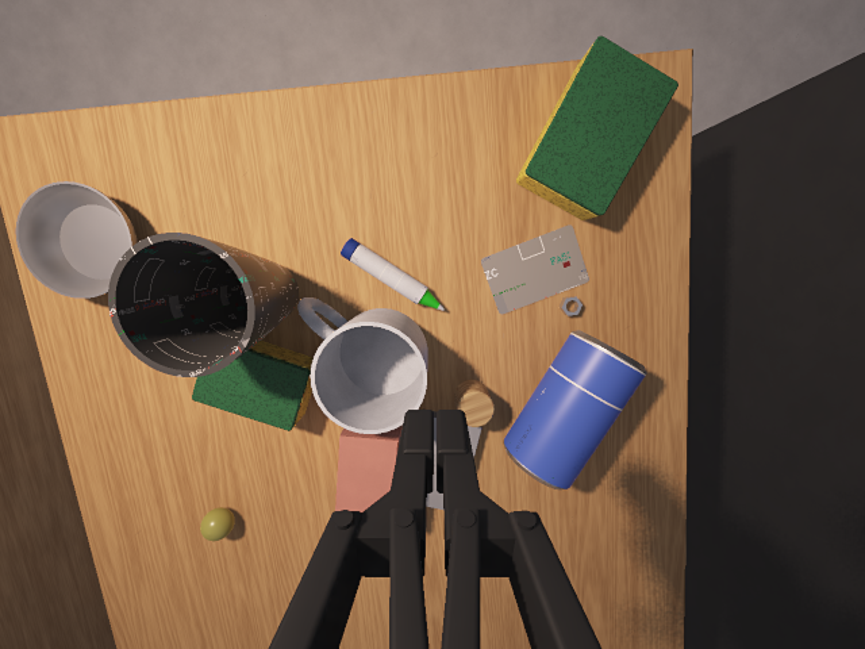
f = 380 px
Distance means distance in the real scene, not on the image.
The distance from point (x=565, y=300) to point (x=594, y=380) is 79 mm.
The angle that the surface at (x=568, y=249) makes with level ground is 0 deg.
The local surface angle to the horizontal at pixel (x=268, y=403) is 0 deg.
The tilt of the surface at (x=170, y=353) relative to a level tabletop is 85 deg.
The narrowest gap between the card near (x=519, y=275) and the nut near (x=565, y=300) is 5 mm.
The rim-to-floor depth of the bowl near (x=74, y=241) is 22 mm.
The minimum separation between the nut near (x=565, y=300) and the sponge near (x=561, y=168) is 66 mm.
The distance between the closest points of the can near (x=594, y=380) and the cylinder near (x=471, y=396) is 22 mm.
